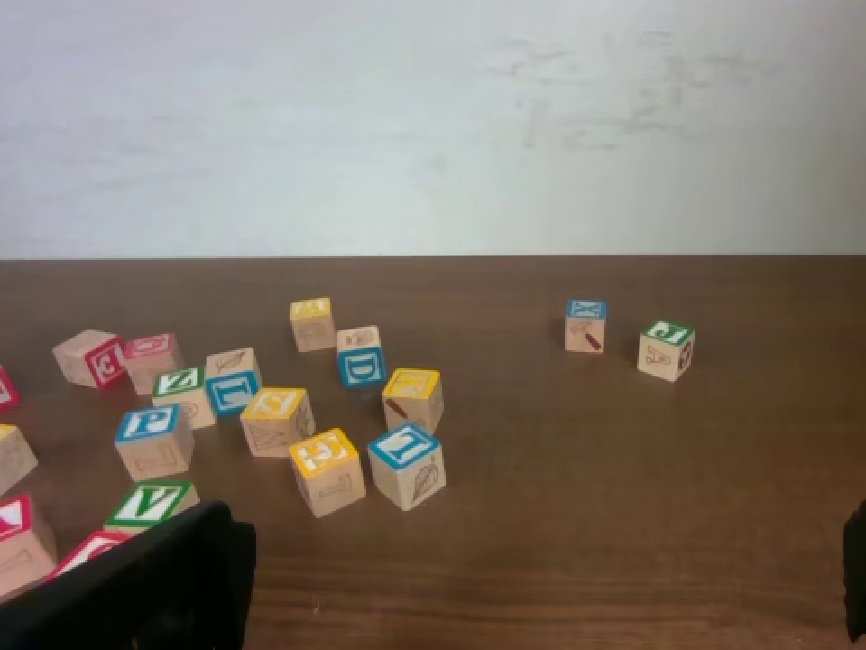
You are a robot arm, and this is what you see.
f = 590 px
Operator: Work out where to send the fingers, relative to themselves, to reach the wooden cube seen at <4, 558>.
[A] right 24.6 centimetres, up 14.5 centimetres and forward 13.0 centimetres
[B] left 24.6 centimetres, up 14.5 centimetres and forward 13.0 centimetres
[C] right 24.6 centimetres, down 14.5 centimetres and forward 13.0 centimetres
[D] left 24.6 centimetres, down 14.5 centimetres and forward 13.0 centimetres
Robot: [D]
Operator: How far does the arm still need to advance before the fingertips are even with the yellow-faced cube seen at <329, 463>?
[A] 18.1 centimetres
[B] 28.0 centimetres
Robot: [A]
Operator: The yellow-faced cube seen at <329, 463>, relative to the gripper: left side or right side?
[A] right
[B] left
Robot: [B]
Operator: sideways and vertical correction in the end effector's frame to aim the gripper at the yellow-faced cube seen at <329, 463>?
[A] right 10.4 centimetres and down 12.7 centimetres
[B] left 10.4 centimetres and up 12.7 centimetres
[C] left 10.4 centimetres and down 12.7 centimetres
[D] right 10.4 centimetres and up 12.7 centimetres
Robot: [C]
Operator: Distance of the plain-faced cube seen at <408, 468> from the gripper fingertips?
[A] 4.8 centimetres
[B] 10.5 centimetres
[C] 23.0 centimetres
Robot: [C]
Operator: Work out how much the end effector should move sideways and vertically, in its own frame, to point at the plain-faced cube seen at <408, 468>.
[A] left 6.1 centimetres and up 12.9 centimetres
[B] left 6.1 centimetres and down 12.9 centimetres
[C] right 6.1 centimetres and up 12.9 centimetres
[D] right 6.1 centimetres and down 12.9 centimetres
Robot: [B]
